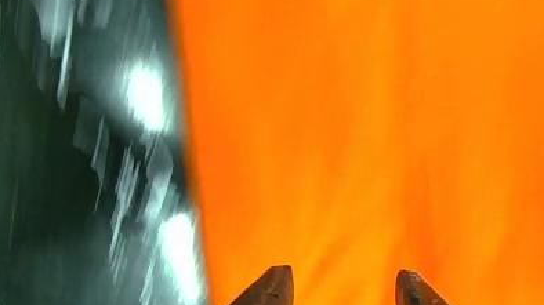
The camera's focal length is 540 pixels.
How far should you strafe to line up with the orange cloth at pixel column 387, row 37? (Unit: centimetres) It's 1.6 centimetres to the right.
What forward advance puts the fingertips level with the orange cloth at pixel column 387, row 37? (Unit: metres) Around 0.119 metres to go.
